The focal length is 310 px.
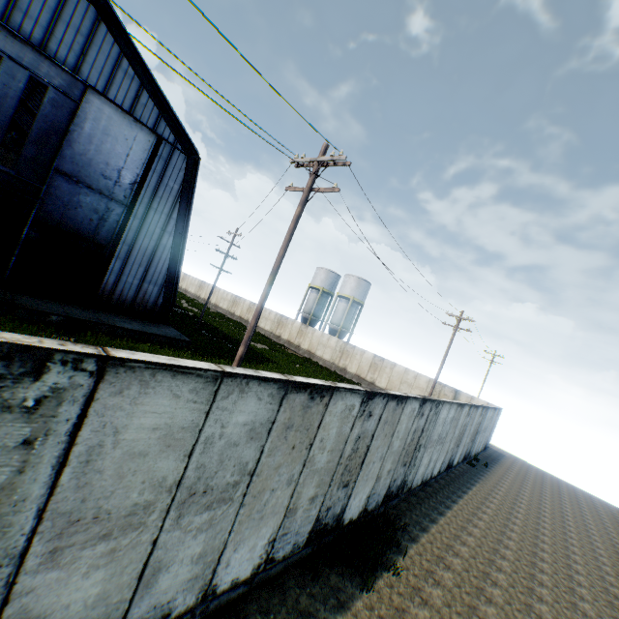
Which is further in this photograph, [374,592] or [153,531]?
[374,592]

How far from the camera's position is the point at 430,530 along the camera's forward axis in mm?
9672

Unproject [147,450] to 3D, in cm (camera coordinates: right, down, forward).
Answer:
(-163, 141, 311)

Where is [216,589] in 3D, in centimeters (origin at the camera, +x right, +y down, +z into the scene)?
(-137, 410, 453)

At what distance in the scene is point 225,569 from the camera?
4.56 m

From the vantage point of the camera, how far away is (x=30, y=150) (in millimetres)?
14211

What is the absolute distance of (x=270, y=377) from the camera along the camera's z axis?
4.12 meters

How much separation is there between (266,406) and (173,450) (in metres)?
1.26

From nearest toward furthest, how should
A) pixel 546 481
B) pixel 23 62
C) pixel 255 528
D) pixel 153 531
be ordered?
pixel 153 531
pixel 255 528
pixel 23 62
pixel 546 481

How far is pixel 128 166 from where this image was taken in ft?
56.4

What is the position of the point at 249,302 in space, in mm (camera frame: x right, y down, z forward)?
(-9174, -1101, 46969)

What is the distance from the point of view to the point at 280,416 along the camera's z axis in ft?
14.8

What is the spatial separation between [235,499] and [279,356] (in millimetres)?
25031

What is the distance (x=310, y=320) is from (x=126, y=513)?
44606 millimetres

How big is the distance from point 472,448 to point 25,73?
2972cm

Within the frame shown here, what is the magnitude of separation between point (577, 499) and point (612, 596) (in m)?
15.0

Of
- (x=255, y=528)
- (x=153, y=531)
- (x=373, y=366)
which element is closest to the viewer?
(x=153, y=531)

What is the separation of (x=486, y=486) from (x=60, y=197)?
26536 mm

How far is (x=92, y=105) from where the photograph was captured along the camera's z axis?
15.4 m

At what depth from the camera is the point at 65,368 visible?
241 cm

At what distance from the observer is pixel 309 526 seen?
6.11 m

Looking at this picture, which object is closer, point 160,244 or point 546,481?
point 160,244
